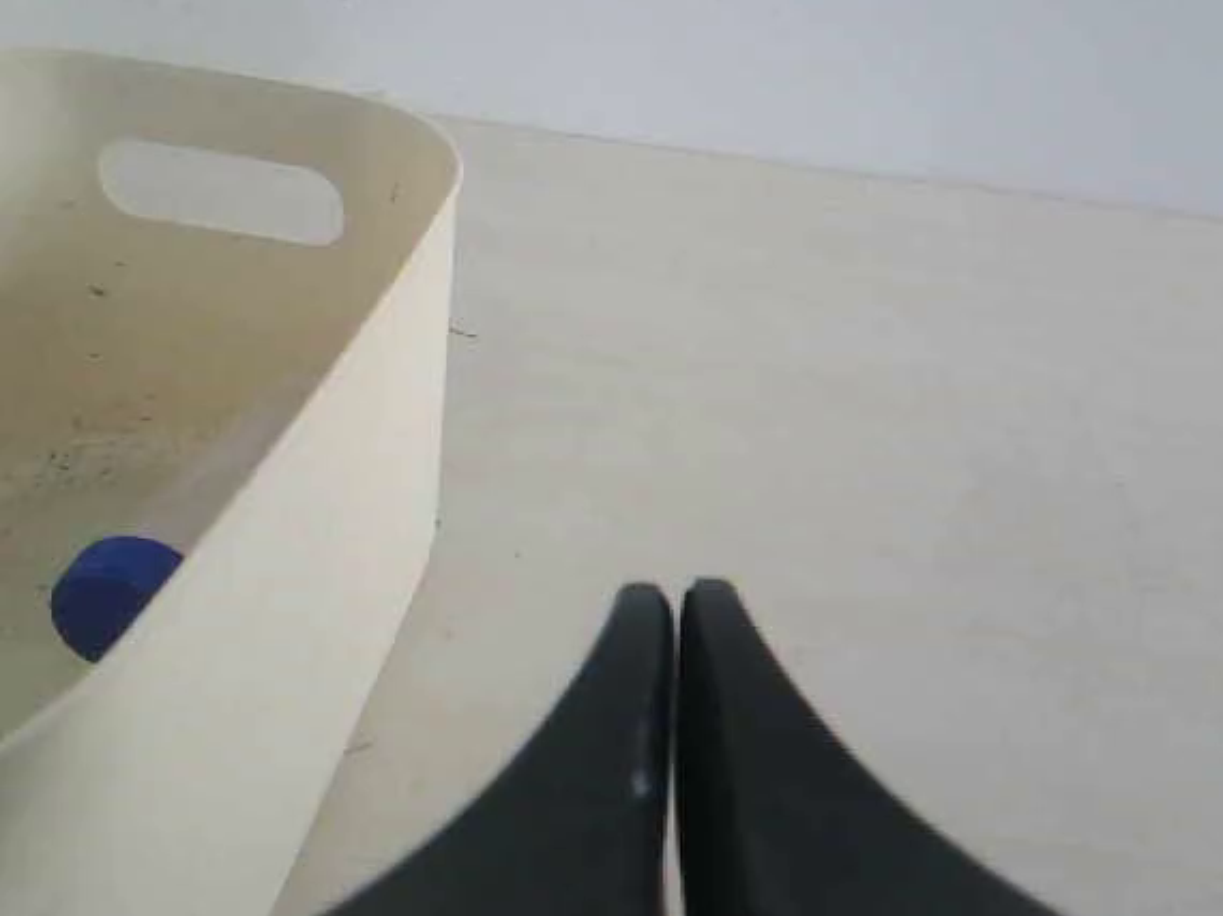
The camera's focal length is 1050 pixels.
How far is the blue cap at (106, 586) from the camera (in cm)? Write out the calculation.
Physical size: about 3.3 cm
Opposite edges: (62, 641), (146, 538)
Size in the image = sqrt((146 - 62)^2 + (641 - 538)^2) = 133 px
Distance from the camera = focal length * physical size / size in the image = 1050 * 3.3 / 133 = 26.1 cm
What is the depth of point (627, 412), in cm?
43.8
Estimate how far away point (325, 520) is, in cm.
21.7
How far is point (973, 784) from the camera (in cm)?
30.8
